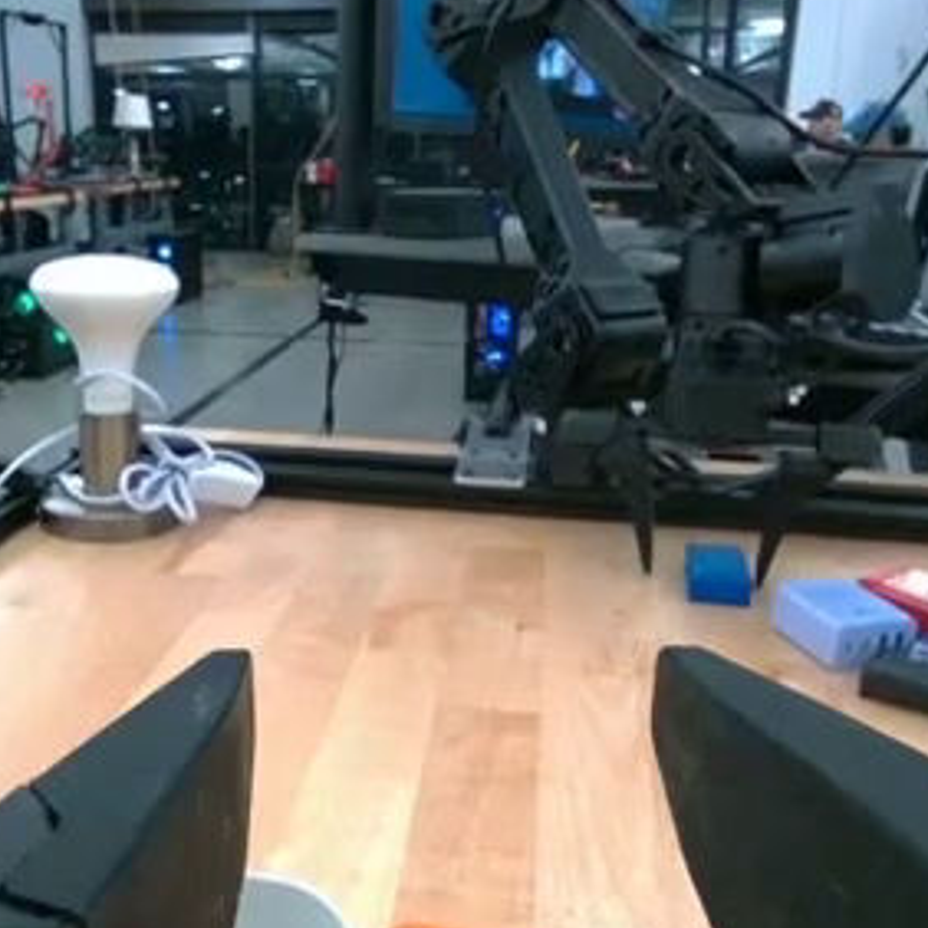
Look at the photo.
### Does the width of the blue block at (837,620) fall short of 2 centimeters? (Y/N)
N

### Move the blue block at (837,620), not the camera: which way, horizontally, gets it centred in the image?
Left

